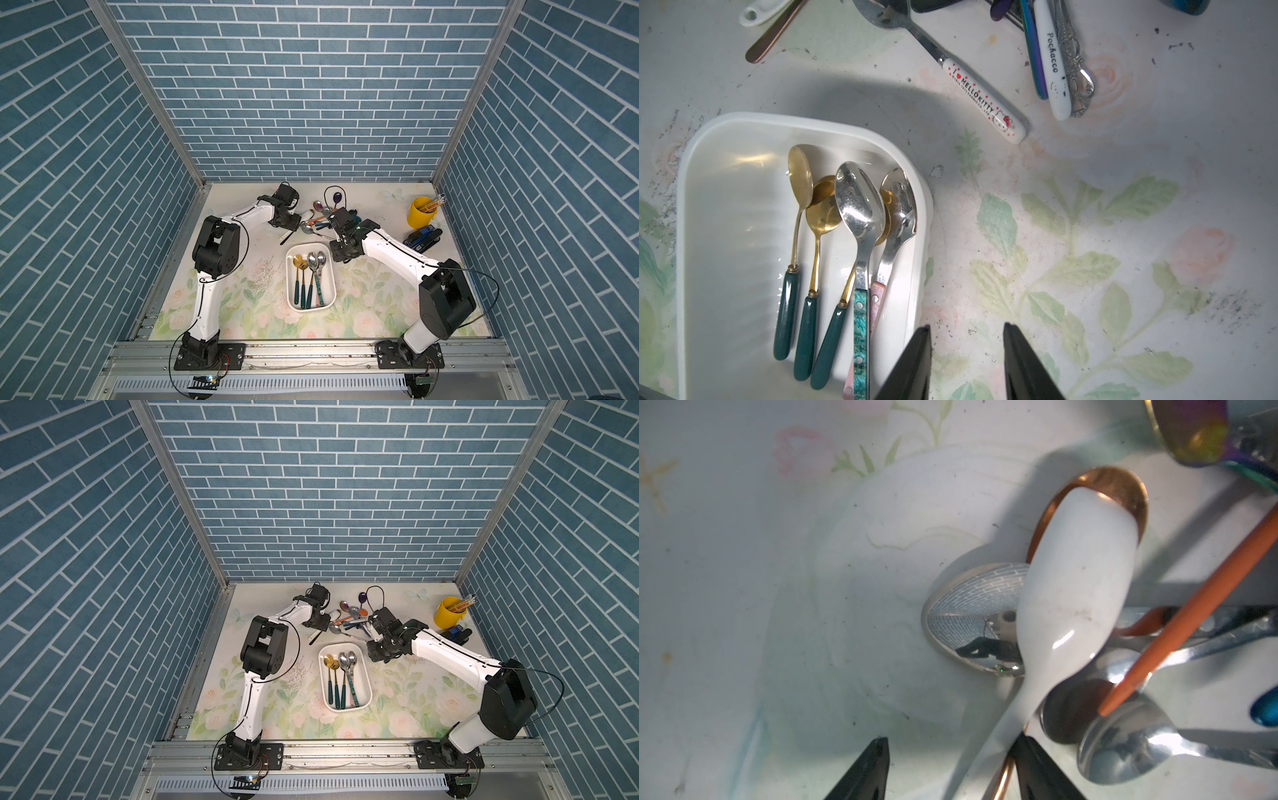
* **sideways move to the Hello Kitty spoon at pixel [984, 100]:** right by 1.9 centimetres
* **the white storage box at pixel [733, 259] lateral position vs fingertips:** left by 17.9 centimetres
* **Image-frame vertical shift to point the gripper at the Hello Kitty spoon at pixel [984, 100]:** up
